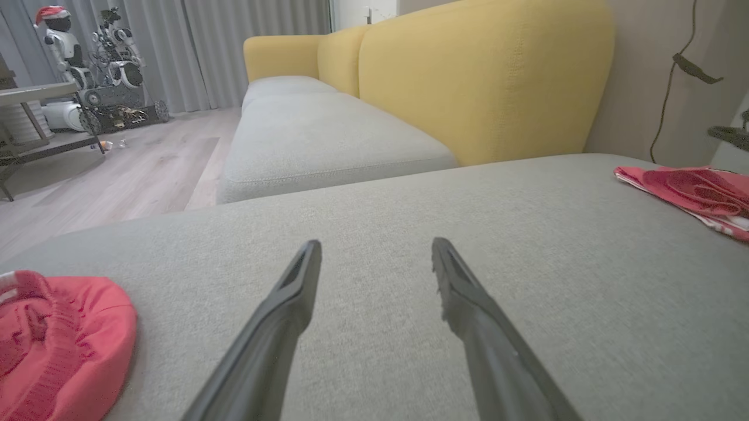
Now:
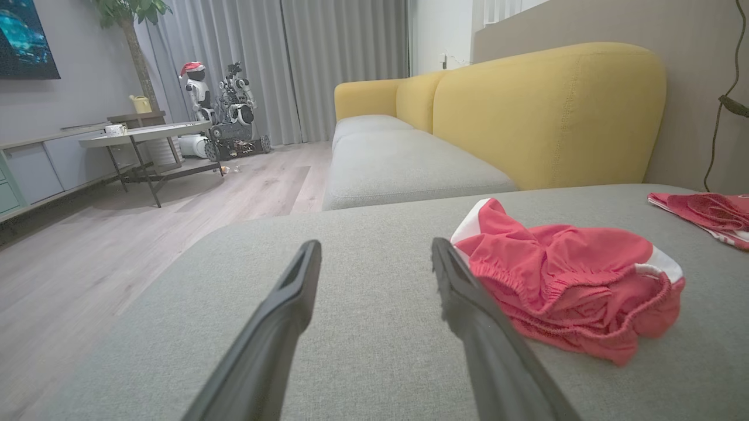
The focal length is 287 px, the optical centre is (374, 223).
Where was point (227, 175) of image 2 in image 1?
[111, 151]
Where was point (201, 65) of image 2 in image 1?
[64, 11]
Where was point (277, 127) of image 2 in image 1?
[176, 91]
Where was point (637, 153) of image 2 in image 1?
[581, 119]
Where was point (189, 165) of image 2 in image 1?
[60, 141]
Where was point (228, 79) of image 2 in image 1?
[103, 29]
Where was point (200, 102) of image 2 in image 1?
[67, 59]
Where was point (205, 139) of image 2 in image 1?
[78, 107]
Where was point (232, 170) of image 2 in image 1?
[116, 145]
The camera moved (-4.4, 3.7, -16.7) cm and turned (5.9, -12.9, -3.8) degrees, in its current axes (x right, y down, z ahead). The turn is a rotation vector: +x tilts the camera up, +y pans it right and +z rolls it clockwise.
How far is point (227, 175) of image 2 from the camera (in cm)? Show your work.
Same point in image 1: (111, 151)
Lens distortion: too large to triangulate
Depth ≈ 244.2 cm
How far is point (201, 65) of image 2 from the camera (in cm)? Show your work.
Same point in image 1: (64, 11)
Lens distortion: too large to triangulate
Depth ≈ 314.0 cm
